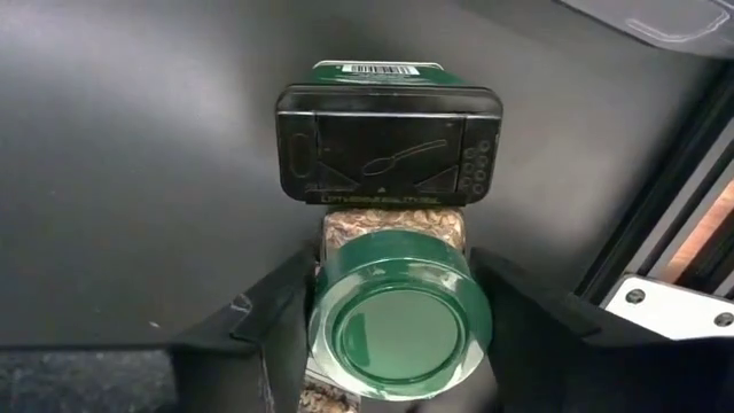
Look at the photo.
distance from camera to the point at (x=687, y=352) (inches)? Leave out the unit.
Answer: 1.6
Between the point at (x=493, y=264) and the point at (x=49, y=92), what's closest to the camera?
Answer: point at (x=493, y=264)
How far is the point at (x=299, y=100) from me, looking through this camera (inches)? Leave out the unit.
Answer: 3.7
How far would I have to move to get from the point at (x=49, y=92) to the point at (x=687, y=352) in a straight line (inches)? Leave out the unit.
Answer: 9.2
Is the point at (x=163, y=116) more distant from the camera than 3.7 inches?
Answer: Yes
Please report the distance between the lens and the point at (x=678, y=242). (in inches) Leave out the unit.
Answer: 7.2
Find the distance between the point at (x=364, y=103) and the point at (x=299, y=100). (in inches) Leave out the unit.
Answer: 0.6
